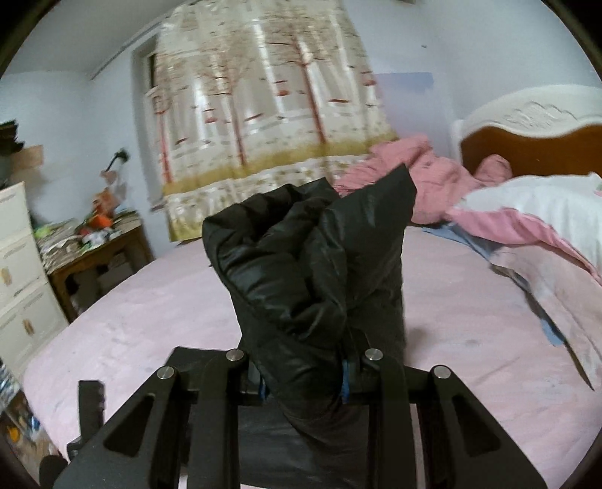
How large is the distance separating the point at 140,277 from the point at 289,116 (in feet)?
3.985

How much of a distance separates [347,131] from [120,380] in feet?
4.909

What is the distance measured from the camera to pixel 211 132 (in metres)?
1.291

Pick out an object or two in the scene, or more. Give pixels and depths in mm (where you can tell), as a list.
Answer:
- jacket (309,275)
- wooden headboard (534,147)
- cluttered wooden side table (95,252)
- curtain (263,105): 1168 mm

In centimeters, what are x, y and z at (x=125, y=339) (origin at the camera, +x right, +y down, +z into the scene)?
(-52.8, 27.0, 51.3)

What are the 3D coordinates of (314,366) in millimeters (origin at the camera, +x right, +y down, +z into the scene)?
(5, 40, 72)

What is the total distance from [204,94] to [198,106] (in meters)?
0.096

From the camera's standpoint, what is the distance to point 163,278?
0.940m

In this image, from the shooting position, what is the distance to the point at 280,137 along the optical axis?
1.215 metres

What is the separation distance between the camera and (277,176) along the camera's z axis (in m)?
1.352

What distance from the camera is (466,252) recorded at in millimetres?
575

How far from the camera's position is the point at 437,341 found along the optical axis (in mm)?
334

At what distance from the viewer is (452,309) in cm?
39.3

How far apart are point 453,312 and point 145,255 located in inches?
81.56

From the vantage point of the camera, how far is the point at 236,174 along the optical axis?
1.413 metres

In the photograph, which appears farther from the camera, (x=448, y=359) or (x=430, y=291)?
(x=430, y=291)

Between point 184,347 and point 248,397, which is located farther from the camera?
point 184,347

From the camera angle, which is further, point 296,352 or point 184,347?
point 184,347
